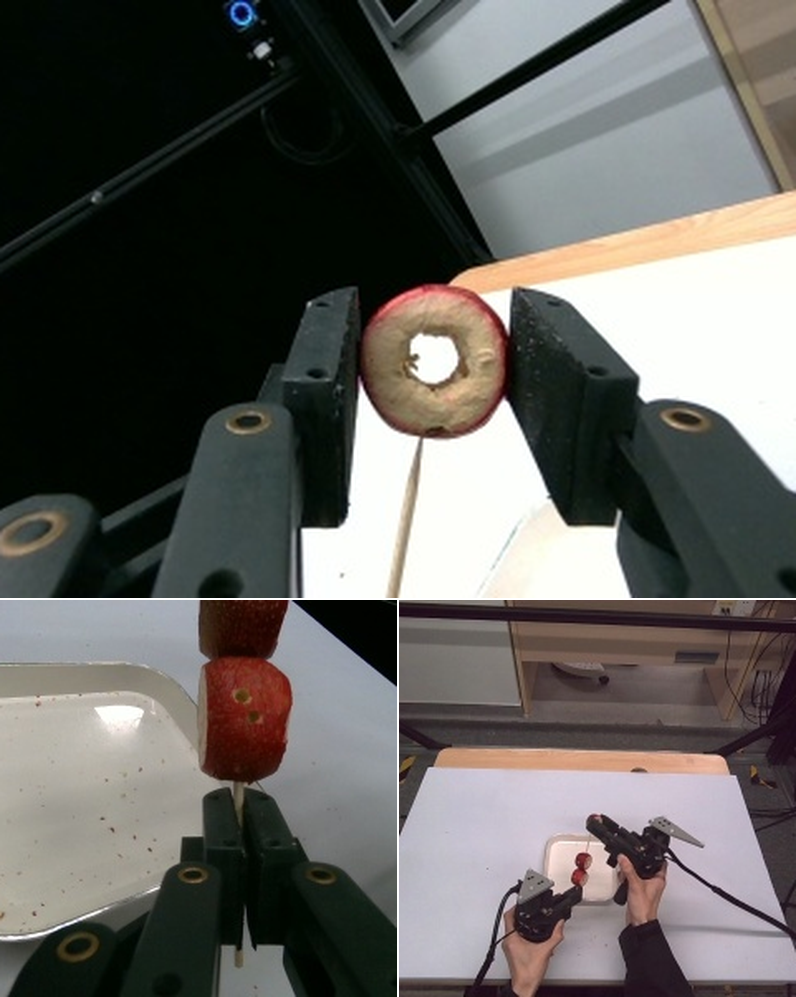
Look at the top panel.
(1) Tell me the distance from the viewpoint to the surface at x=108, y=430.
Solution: ~110 centimetres.
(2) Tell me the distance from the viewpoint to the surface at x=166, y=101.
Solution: ~123 centimetres.
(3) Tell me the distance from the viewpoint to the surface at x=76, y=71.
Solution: ~112 centimetres.
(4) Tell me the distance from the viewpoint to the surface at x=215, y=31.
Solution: ~132 centimetres.
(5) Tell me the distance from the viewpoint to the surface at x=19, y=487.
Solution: ~101 centimetres.
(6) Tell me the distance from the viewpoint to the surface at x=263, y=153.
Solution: ~137 centimetres.
